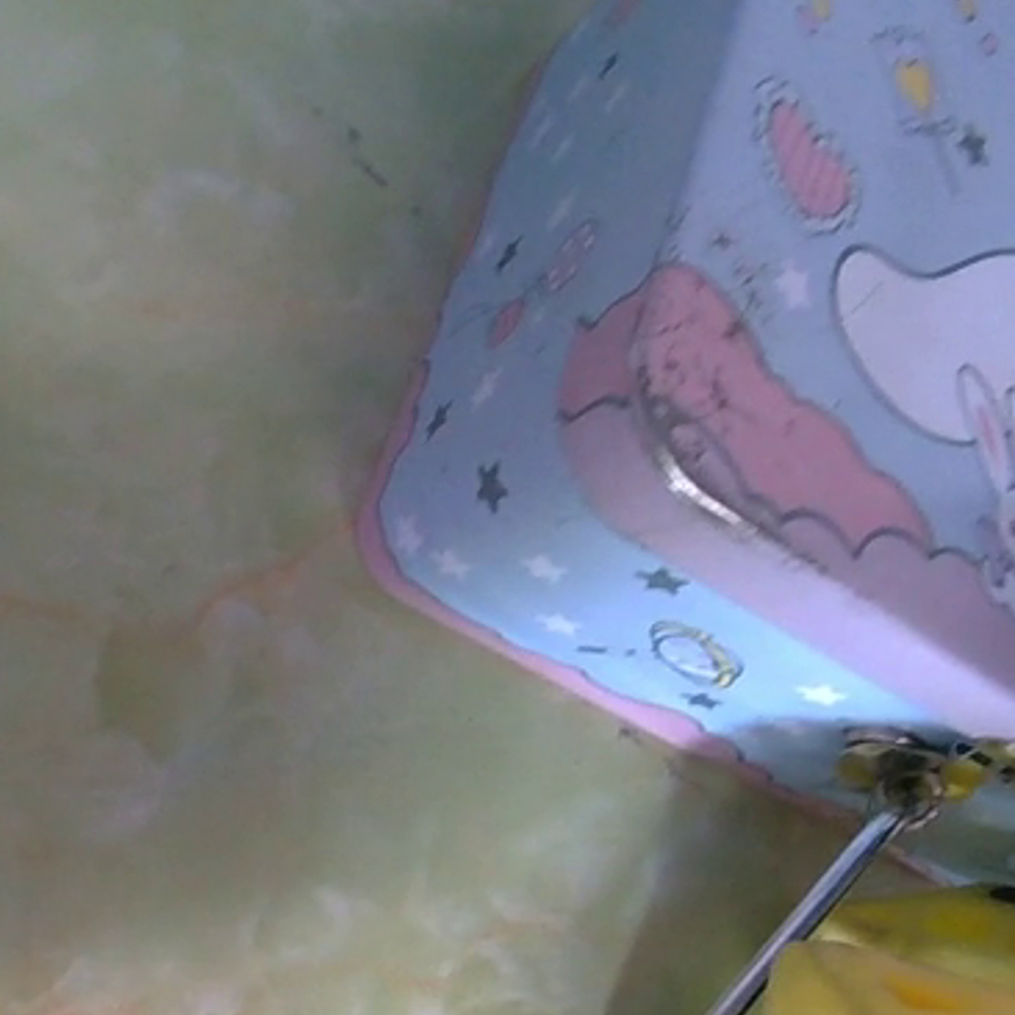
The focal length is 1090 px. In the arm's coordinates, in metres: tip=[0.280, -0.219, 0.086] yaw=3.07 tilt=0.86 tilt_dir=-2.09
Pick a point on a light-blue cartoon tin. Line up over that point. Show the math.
Light-blue cartoon tin: at (919, 336)
Spot straight below the gripper: (156, 897)
Gap right in the image ~ 0.073 m
Gap up in the image ~ 0.070 m
Image right, in the arm's axes = (cos(yaw), sin(yaw)) = (cos(3.07), sin(3.07)) = (-0.997, 0.072)
Image up, in the arm's axes = (-sin(yaw), cos(yaw)) = (-0.072, -0.997)
Move = gap right * image right + gap up * image up = 0.073 * (-0.997, 0.072) + 0.070 * (-0.072, -0.997) = (-0.078, -0.065) m
Goal = tip + move = (0.280, -0.219) + (-0.078, -0.065) = (0.202, -0.284) m
Distance to move = sqrt((-0.078)**2 + (-0.065)**2) = 0.102 m
Already lined up (within 0.02 m)? 0.102 >= 0.02, so no
